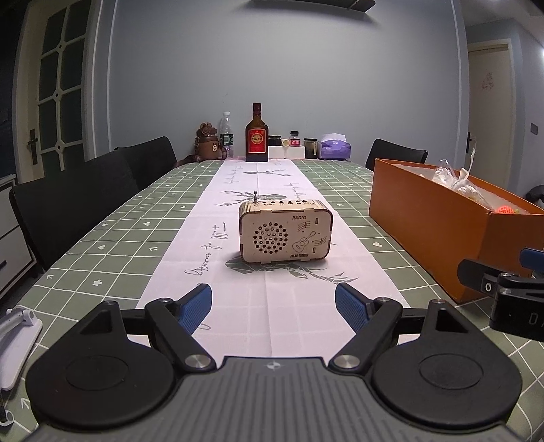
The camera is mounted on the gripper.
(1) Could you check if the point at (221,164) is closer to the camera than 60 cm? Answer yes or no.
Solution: No
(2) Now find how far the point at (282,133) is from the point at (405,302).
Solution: I'd say 1.08 m.
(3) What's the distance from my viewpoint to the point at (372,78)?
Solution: About 1.09 m from the camera.
